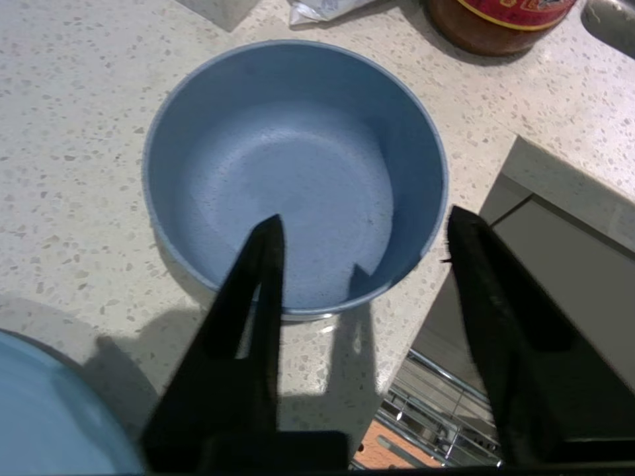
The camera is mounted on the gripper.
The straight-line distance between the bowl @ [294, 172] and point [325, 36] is 0.101m.
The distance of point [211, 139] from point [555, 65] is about 0.231m.
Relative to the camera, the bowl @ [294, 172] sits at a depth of 0.220m.
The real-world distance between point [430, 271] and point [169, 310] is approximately 0.129m.
